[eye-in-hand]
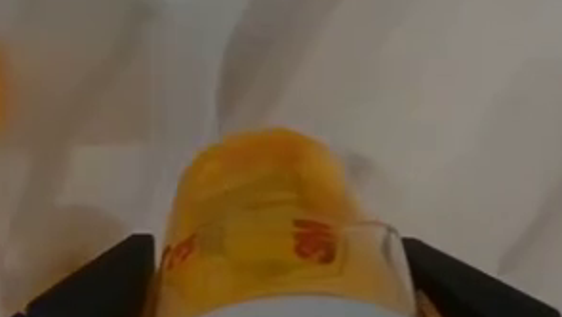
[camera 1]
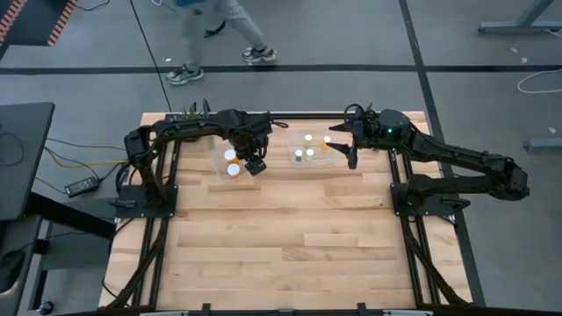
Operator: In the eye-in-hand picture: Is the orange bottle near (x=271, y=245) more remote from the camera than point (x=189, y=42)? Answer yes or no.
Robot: no
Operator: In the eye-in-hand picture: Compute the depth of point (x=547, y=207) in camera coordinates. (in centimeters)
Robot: 22.8 cm
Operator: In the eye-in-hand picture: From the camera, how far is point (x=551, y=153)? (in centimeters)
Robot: 22.2 cm
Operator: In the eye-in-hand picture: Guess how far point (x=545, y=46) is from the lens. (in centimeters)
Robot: 20.9 cm
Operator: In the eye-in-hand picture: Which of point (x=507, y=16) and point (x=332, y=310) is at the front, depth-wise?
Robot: point (x=332, y=310)
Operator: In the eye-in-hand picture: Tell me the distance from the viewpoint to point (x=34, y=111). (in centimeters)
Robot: 16.2 cm
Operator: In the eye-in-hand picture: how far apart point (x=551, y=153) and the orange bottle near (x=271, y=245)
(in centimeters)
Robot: 17.7 cm
